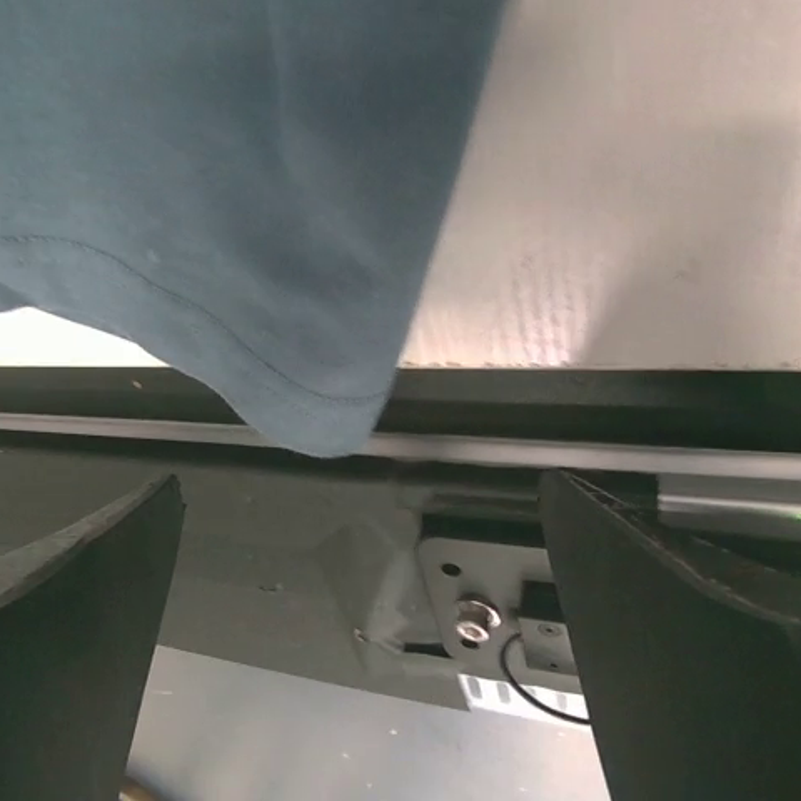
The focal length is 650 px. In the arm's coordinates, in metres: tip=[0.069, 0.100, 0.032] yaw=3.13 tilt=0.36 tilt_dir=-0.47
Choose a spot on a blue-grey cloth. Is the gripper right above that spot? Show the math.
Blue-grey cloth: at (209, 182)
Where the gripper would land: (396, 405)
Gap right in the picture ~ -0.041 m
Gap up in the picture ~ 0.057 m
Picture right, in the arm's axes = (cos(yaw), sin(yaw)) = (cos(3.13), sin(3.13)) = (-1.000, 0.012)
Picture up, in the arm's axes = (-sin(yaw), cos(yaw)) = (-0.012, -1.000)
Move = gap right * picture right + gap up * picture up = -0.041 * (-1.000, 0.012) + 0.057 * (-0.012, -1.000) = (0.040, -0.057) m
New position = tip + move = (0.069, 0.100) + (0.040, -0.057) = (0.109, 0.043) m
Length of the move = sqrt(0.040**2 + (-0.057)**2) = 0.070 m
Lined up (within 0.02 m)? 0.070 >= 0.02, so no
